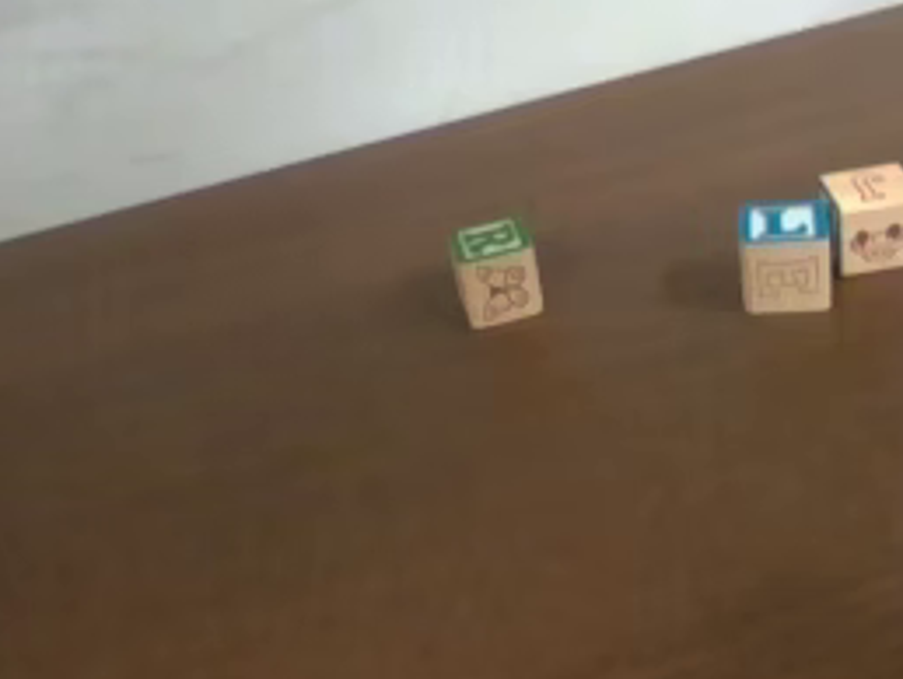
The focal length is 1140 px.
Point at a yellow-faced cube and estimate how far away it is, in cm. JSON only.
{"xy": [873, 194], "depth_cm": 42.0}
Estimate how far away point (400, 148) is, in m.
0.621
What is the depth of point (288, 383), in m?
0.447
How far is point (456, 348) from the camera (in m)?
0.445
